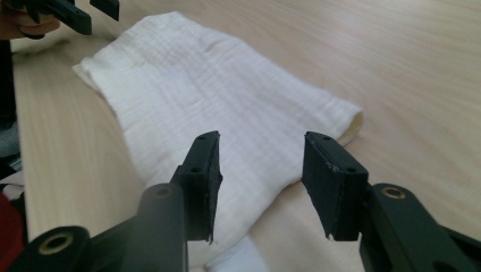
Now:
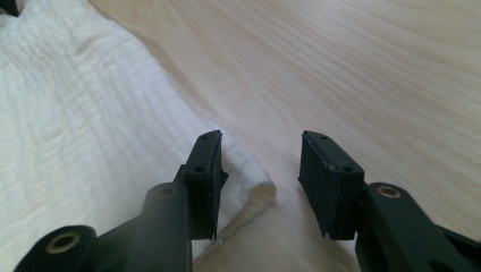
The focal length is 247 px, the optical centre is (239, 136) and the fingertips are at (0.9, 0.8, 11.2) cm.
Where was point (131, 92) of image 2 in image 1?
[251, 71]
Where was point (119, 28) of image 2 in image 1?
[232, 37]
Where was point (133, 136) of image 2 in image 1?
[255, 97]
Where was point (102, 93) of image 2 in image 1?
[226, 75]
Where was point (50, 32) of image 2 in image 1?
[180, 40]
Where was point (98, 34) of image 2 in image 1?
[218, 40]
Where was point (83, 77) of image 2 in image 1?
[211, 66]
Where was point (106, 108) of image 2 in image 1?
[231, 84]
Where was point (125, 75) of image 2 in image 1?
[244, 63]
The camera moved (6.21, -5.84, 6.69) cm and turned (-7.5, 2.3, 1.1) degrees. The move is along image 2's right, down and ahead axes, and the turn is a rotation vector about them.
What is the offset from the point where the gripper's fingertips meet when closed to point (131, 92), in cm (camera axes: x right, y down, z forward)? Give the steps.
Match in image 1: (251, 71)
Lens distortion: small
Without the rotation = (251, 71) rotated by (7.5, -2.3, -1.1) degrees = (240, 35)
Shift in x = 240 - 131 = 109 px
Pixels from centre = 240 - 239 = 1 px
Depth = (focal length * move right - pixels from centre * move ahead) / shift = (247 * 6.21 - 1 * 6.69) / 109 = (1533.87 - 6.69) / 109 = 1527.18 / 109 = 14.0 cm
Right of the camera = (x - centre x) * depth / focal length = (131 - 239) * 14.0 / 247 = -6.1 cm
Down from the camera = (y - centre y) * depth / focal length = (92 - 136) * 14.0 / 247 = -2.5 cm
From the fingertips = (right, down, depth) - fingertips = (-6.1, -2.5, 14.0) - (0.9, 0.8, 11.2) = (-7.0, -3.3, 2.8) cm
Would the fingertips close on that exact spot? no
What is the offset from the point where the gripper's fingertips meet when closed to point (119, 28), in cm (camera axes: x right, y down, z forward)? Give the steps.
Match in image 1: (232, 37)
Lens distortion: small
Without the rotation = (232, 37) rotated by (7.5, -2.3, -1.1) degrees = (219, -3)
Shift in x = 219 - 119 = 100 px
Pixels from centre = 219 - 239 = -20 px
Depth = (focal length * move right - pixels from centre * move ahead) / shift = (247 * 6.21 - (-20) * 6.69) / 100 = (1533.87 - (-133.8)) / 100 = 1667.67 / 100 = 16.7 cm
Right of the camera = (x - centre x) * depth / focal length = (119 - 239) * 16.7 / 247 = -8.1 cm
Down from the camera = (y - centre y) * depth / focal length = (28 - 136) * 16.7 / 247 = -7.3 cm
From the fingertips = (right, down, depth) - fingertips = (-8.1, -7.3, 16.7) - (0.9, 0.8, 11.2) = (-9.0, -8.1, 5.5) cm
Would the fingertips close on that exact spot? no
